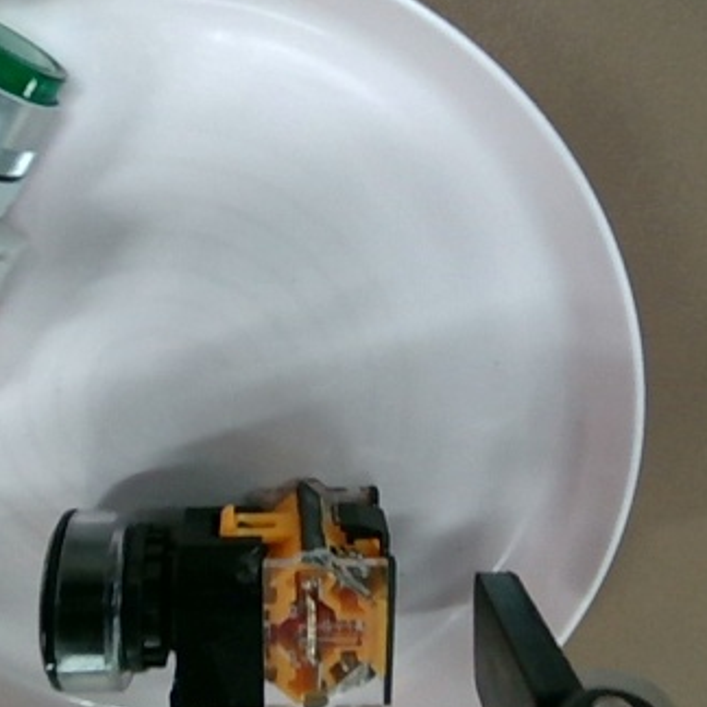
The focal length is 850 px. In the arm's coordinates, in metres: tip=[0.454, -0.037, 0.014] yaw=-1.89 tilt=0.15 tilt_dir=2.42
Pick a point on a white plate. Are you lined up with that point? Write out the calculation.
White plate: pixel (326, 258)
Going straight down, the gripper lands at: (223, 590)
Offset right in the picture: about 0.020 m
Offset up in the picture: about 0.061 m
Picture right, in the arm's axes = (cos(yaw), sin(yaw)) = (cos(-1.89), sin(-1.89)) = (-0.314, -0.949)
Picture up, in the arm's axes = (-sin(yaw), cos(yaw)) = (0.949, -0.314)
Move = offset right * picture right + offset up * picture up = 0.020 * (-0.314, -0.949) + 0.061 * (0.949, -0.314) = (0.052, -0.038) m
Target = tip + move = (0.454, -0.037) + (0.052, -0.038) = (0.506, -0.075) m
Length of the move = sqrt(0.052^2 + (-0.038)^2) = 0.064 m
Lined up (within 0.02 m)? 0.064 >= 0.02, so no
